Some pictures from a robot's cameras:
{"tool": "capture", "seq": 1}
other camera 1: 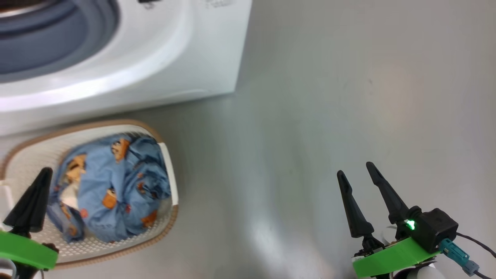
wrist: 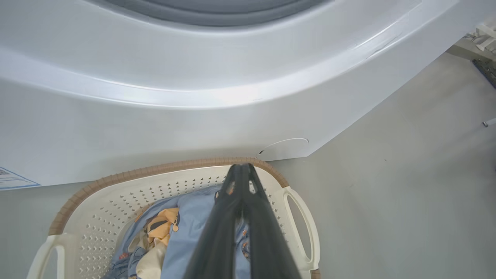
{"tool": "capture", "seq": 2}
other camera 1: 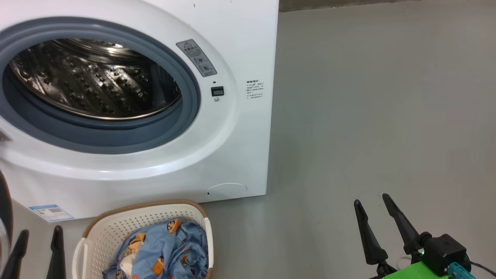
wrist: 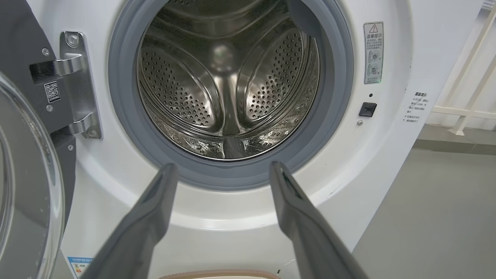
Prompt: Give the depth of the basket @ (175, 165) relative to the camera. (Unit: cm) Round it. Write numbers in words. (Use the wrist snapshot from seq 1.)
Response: twenty-five centimetres

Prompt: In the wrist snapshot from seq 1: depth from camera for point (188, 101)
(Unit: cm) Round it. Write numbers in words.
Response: twenty centimetres

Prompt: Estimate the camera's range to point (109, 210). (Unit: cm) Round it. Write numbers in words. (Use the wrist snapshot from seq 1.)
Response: twenty-four centimetres

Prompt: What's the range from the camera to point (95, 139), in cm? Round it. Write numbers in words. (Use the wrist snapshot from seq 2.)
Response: twenty-nine centimetres

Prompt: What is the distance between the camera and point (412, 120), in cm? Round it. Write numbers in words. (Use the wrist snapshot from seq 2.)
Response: thirty-six centimetres

